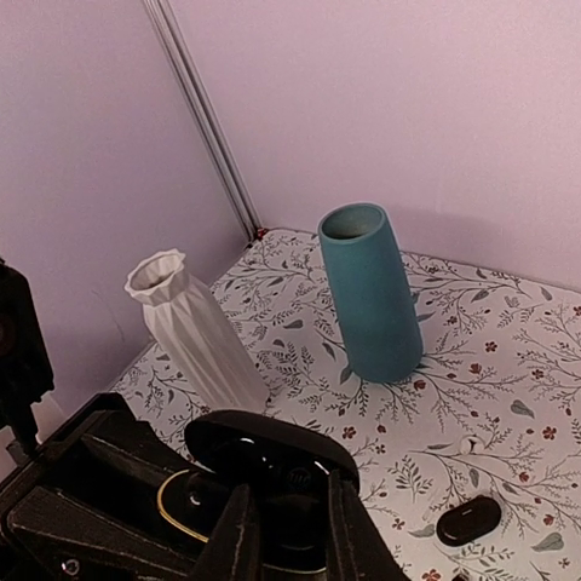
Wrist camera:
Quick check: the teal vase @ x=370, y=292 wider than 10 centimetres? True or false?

false

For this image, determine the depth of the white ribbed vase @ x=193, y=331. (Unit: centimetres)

Its depth is about 41 centimetres.

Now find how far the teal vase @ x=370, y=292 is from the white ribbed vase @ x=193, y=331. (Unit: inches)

Just about 7 inches.

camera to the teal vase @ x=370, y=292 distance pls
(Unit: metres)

Roughly 0.41 metres.

